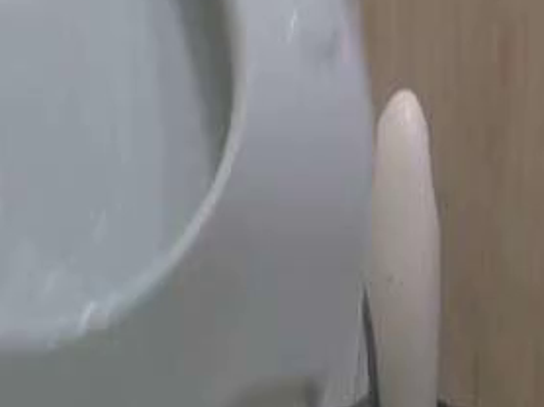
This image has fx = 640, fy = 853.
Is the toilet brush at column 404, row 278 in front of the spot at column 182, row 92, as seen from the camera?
Yep

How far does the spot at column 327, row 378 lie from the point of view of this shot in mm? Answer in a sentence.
The distance between the lens and the spot at column 327, row 378 is 363 mm.

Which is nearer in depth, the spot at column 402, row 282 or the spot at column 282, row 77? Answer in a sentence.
In the depth comparison of the spot at column 402, row 282 and the spot at column 282, row 77, the closer one is the spot at column 402, row 282.

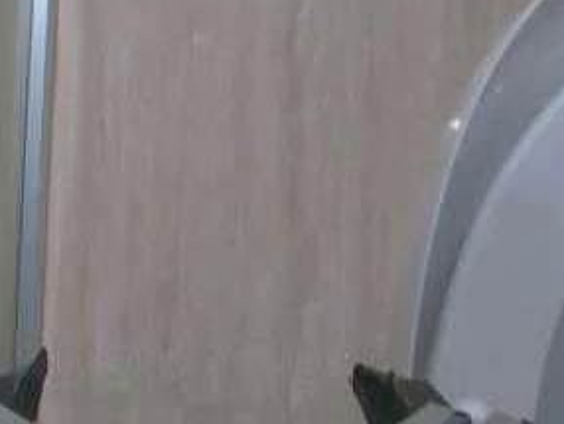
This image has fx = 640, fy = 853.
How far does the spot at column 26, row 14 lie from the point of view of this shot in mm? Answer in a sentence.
The distance between the lens and the spot at column 26, row 14 is 821 mm.

